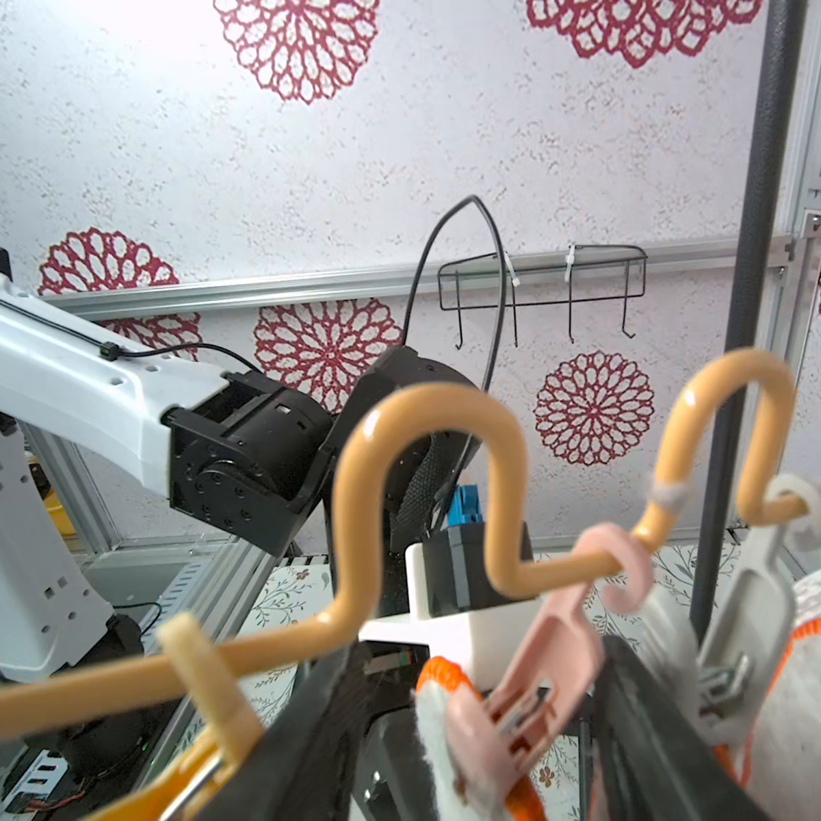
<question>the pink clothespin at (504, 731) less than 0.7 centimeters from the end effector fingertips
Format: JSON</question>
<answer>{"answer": false}</answer>
